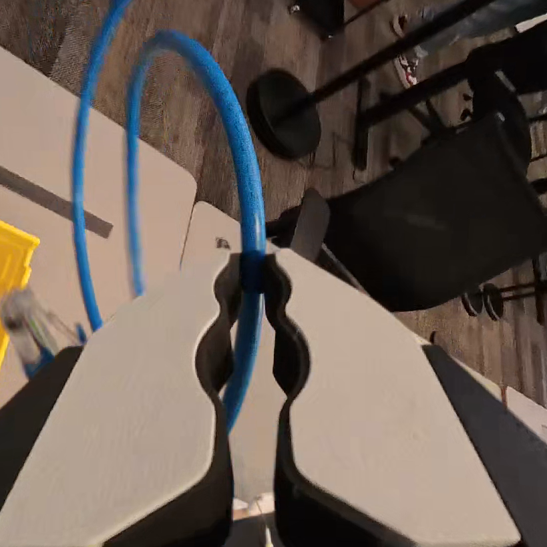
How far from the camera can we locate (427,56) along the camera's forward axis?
3646 millimetres

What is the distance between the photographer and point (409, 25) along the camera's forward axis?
3.492 metres

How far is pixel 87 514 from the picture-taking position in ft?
0.217

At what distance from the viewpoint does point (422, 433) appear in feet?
0.258

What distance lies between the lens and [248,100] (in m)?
2.152

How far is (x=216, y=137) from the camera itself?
198.5 cm

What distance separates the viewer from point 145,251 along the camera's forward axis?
789mm

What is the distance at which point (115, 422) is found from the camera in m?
0.080

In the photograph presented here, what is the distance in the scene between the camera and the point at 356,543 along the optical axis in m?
0.066
